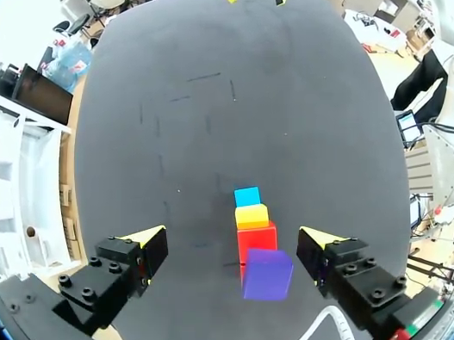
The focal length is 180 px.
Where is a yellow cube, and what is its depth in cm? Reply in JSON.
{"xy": [251, 217], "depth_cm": 16.2}
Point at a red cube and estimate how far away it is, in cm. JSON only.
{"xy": [262, 238], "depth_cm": 13.3}
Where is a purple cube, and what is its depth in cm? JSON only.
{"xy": [270, 267], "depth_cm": 10.1}
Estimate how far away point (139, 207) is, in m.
0.259
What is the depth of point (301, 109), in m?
0.270
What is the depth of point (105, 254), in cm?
6.2
